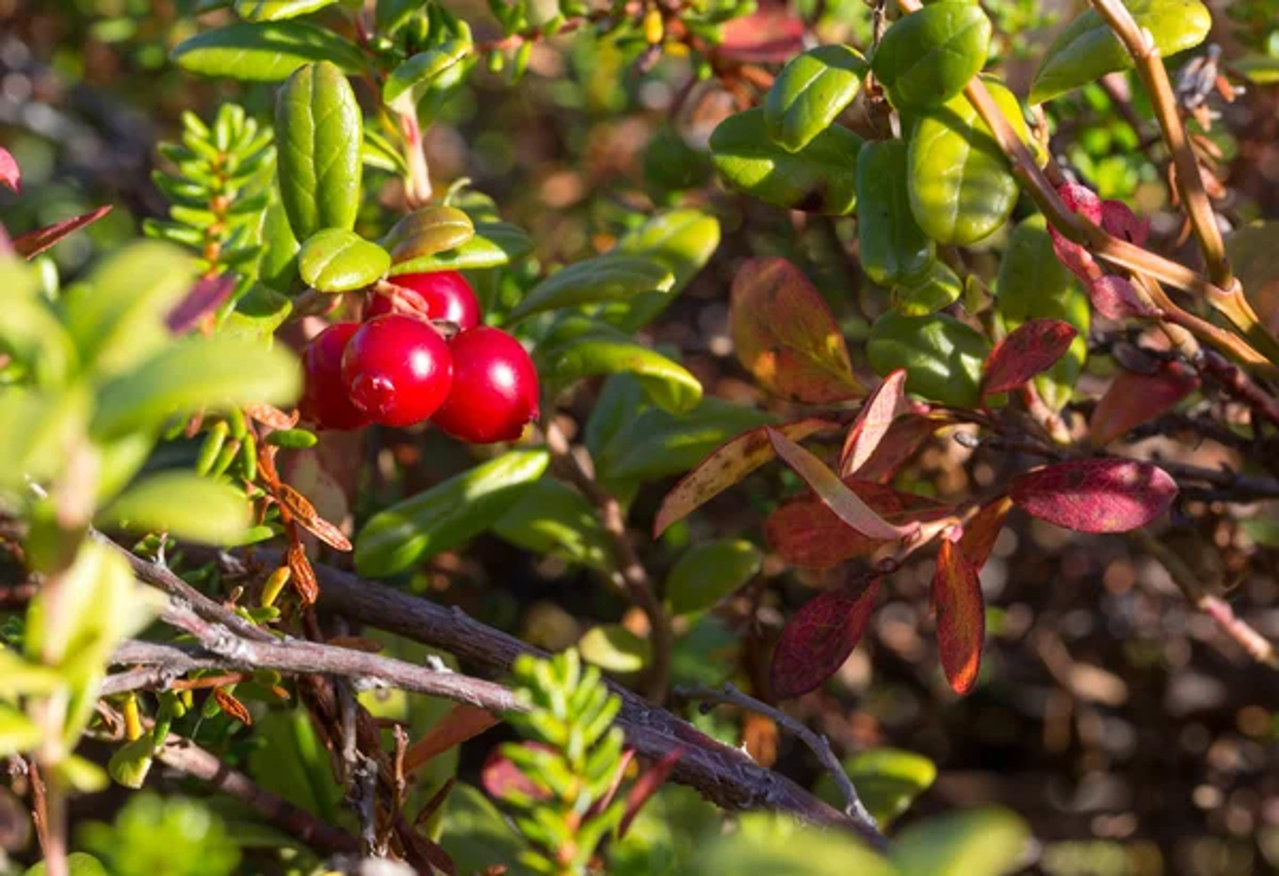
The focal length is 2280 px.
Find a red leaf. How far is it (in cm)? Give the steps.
Pixel: (830, 533)
Endpoints: (770, 542), (947, 506)
Size in pixels = √((947 − 770)² + (542 − 506)²) = 181 px
True size ≈ 1.3 cm
Distance = focal length × true size ÷ size in pixels = 2280 × 1.3 ÷ 181 = 16.4 cm
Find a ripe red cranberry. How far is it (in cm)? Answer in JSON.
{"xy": [489, 388], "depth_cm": 15.5}
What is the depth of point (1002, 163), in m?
0.144
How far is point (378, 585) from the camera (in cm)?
17.0
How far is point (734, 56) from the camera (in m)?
0.201
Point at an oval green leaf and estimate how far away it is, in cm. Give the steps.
Pixel: (446, 514)
Endpoints: (357, 563), (548, 457)
Size in pixels = √((548 − 357)² + (563 − 457)²) = 218 px
True size ≈ 1.7 cm
Distance = focal length × true size ÷ size in pixels = 2280 × 1.7 ÷ 218 = 17.8 cm
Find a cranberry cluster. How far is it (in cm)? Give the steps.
Pixel: (421, 365)
Endpoints: (303, 357), (536, 374)
Size in pixels = √((536 − 303)² + (374 − 357)²) = 234 px
True size ≈ 1.6 cm
Distance = focal length × true size ÷ size in pixels = 2280 × 1.6 ÷ 234 = 15.6 cm
